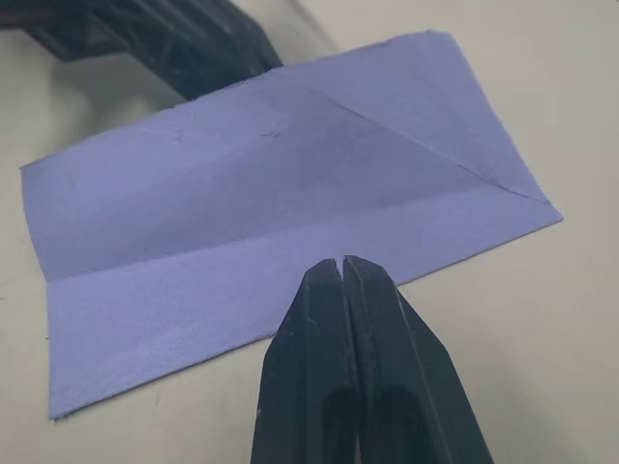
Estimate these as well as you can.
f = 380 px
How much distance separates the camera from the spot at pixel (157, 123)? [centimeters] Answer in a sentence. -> The z-distance from the camera to the spot at pixel (157, 123) is 11.7 centimeters.
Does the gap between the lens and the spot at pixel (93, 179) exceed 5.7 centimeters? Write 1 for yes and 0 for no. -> 1
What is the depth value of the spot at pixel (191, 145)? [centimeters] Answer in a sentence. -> The range from the camera to the spot at pixel (191, 145) is 11.4 centimeters.
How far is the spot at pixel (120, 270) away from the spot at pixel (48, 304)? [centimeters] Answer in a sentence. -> The segment joining the spot at pixel (120, 270) and the spot at pixel (48, 304) has a length of 2.0 centimeters.
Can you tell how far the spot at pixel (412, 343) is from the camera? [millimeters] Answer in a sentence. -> The camera sees the spot at pixel (412, 343) at a depth of 65 millimeters.
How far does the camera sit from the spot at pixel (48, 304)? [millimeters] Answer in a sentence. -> The camera sees the spot at pixel (48, 304) at a depth of 103 millimeters.
